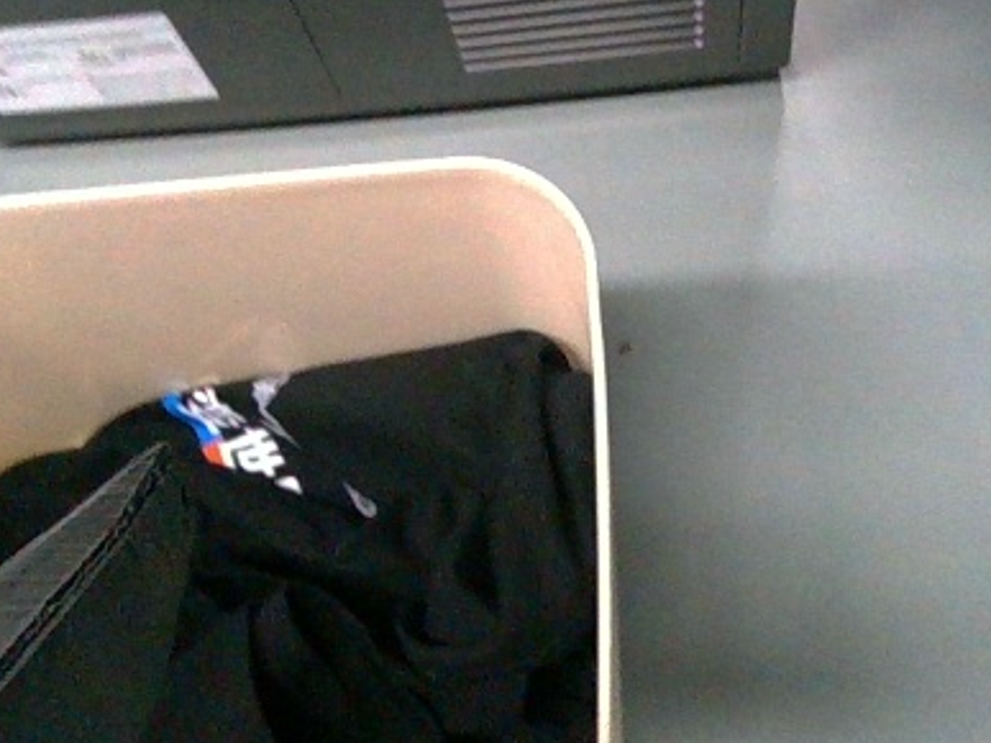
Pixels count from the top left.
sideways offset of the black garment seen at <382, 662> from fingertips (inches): left by 2.3
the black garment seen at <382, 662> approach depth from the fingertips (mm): 225
